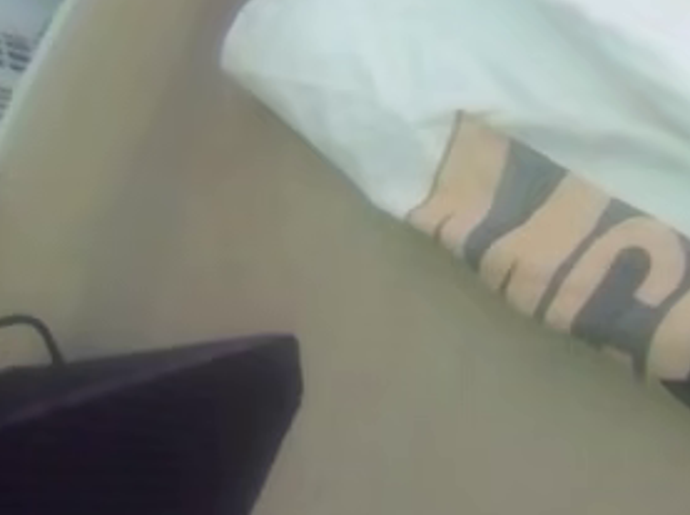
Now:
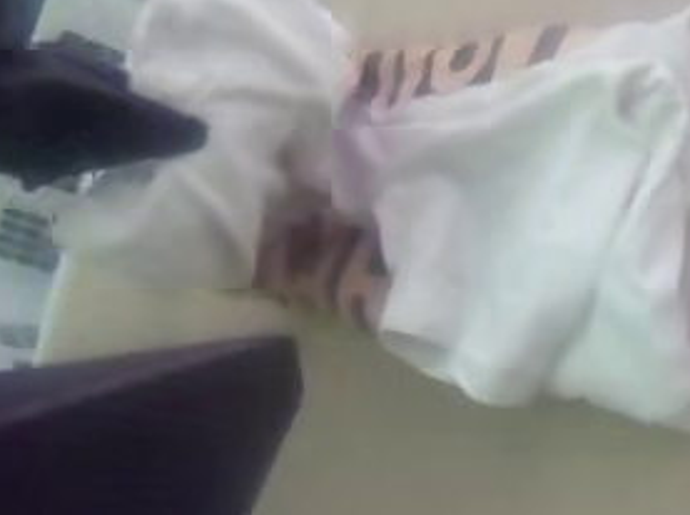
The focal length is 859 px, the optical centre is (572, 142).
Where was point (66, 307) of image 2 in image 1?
[61, 60]
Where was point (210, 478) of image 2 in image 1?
on the gripper
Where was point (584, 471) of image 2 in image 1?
out of view
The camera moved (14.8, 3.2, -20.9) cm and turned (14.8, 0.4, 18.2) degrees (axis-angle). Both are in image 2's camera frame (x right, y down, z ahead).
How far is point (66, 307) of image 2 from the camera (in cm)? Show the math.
Same point in image 1: (61, 60)
Lens distortion: too large to triangulate
Depth ~ 77.1 cm
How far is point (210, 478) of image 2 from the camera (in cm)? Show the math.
Same point in image 1: it moves with the camera, so can't triangulate
Depth ~ 8.1 cm
